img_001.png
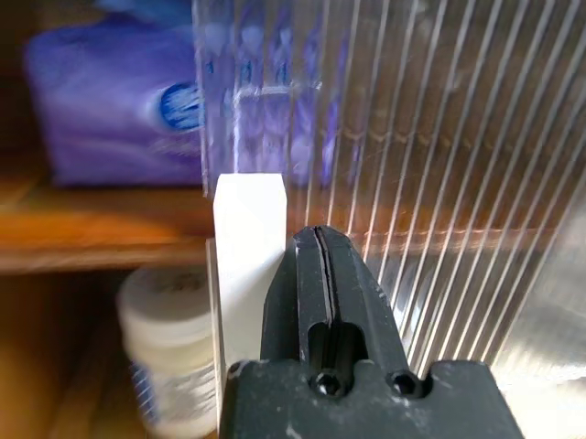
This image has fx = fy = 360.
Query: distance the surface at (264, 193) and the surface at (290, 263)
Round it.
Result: 2 centimeters
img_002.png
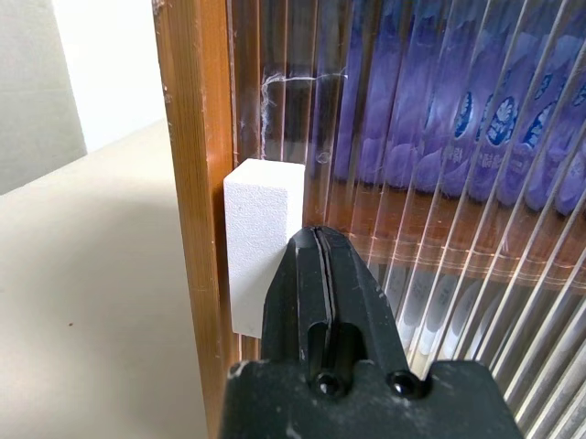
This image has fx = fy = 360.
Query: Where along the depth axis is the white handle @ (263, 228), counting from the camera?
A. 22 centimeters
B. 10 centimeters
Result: B
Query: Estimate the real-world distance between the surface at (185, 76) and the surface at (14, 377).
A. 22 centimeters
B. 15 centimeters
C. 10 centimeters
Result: A
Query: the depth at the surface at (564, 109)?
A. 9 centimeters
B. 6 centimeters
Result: A
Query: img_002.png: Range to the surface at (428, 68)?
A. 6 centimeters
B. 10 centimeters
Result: B
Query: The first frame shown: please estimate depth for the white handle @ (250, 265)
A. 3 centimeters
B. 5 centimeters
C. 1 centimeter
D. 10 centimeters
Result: D
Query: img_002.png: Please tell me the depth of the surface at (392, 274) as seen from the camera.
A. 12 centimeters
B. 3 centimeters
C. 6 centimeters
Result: A
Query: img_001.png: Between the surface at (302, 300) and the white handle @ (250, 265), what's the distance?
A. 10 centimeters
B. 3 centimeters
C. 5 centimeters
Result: B
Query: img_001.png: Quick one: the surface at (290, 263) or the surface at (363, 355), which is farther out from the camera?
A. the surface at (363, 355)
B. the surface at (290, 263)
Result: B
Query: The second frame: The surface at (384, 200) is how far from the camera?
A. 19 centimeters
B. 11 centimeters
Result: B
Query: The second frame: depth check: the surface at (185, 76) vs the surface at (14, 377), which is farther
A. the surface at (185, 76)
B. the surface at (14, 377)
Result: B
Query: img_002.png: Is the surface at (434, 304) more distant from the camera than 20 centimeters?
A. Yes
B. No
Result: B
